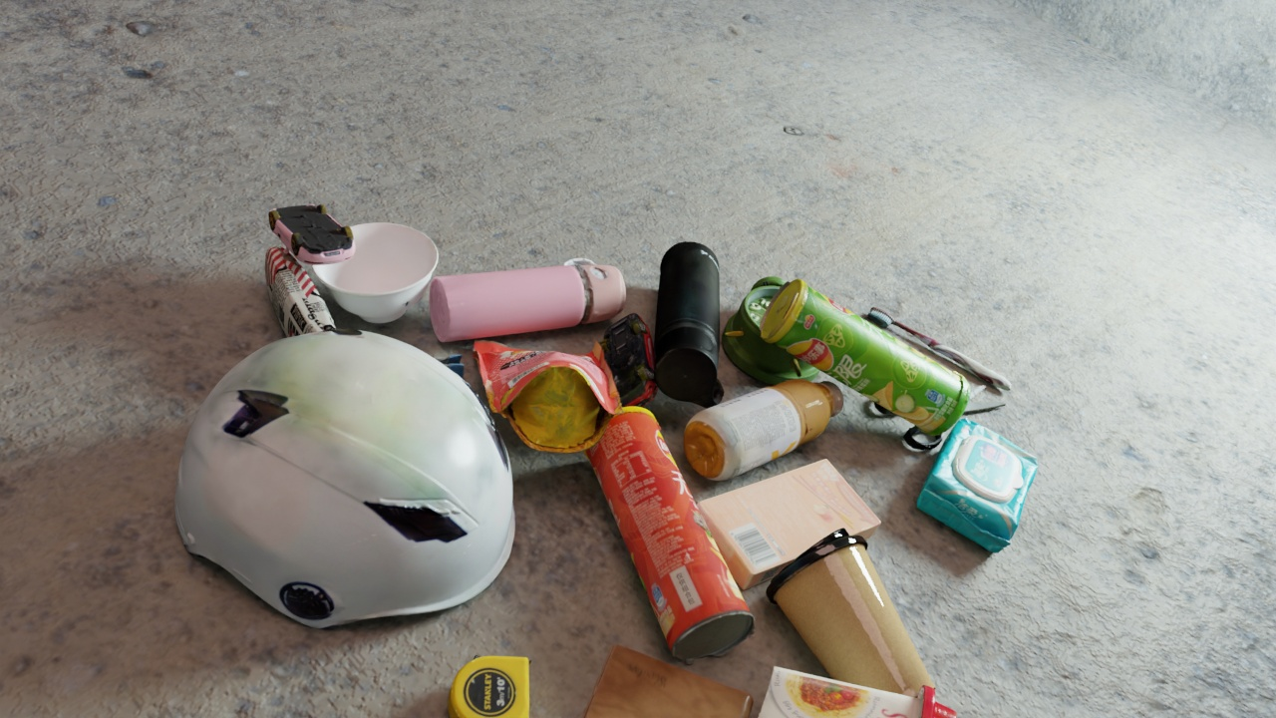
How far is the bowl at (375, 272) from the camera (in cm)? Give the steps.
Opposite edges: (344, 309), (422, 232)
Physical size parallel to the image plane ≈ 10.8 cm
Size in the image = √((422 − 344)² + (309 − 232)²) = 110 px
Focal length ≈ 910 px
Distance = focal length × physical size / size in the image = 910 × 10.8 / 110 = 89.3 cm
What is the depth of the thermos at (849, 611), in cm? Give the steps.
Opposite edges: (837, 529), (916, 695)
Physical size parallel to the image plane ≈ 14.5 cm
Size in the image = √((916 − 837)² + (695 − 529)²) = 184 px
Distance = focal length × physical size / size in the image = 910 × 14.5 / 184 = 71.7 cm
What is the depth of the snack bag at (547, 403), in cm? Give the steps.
Opposite edges: (485, 394), (619, 394)
Physical size parallel to the image plane ≈ 12.1 cm
Size in the image = 619 − 485 = 134 px
Distance = focal length × physical size / size in the image = 910 × 12.1 / 134 = 82.2 cm
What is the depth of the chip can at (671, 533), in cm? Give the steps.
Opposite edges: (614, 415), (720, 654)
Physical size parallel to the image plane ≈ 21.5 cm
Size in the image = √((720 − 614)² + (654 − 415)²) = 261 px
Distance = focal length × physical size / size in the image = 910 × 21.5 / 261 = 75.0 cm
